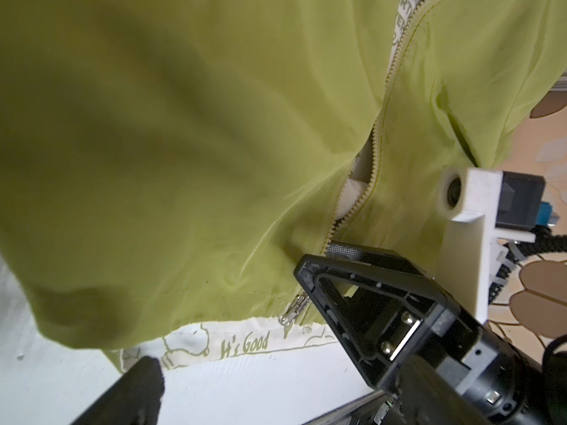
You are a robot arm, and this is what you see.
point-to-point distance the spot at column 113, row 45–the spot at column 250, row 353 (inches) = 7.5
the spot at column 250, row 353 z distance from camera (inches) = 8.1
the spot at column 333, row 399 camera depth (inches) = 13.2
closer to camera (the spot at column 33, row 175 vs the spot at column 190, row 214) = spot at column 33, row 175
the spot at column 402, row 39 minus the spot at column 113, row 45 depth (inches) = 6.2
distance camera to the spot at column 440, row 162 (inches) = 13.0
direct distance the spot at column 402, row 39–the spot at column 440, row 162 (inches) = 5.9
